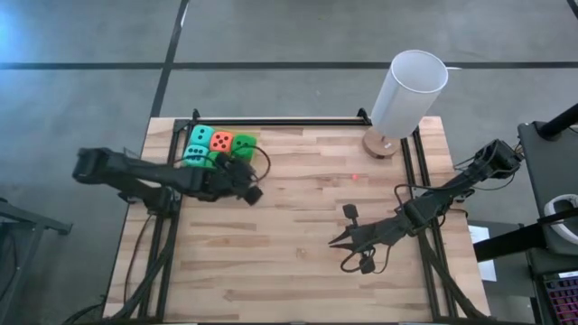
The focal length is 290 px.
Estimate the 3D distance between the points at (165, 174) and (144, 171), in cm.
4.7
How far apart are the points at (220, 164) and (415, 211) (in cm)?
56.8
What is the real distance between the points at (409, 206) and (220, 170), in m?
0.553
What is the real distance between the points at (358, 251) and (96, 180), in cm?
68.2
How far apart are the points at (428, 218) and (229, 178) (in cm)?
50.4
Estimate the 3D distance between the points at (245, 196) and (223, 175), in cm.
9.6
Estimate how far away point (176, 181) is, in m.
0.720
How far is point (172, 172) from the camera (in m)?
0.725
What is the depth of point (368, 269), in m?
0.741
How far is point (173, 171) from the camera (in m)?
0.727
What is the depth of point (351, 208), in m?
0.789
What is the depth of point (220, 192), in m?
0.760
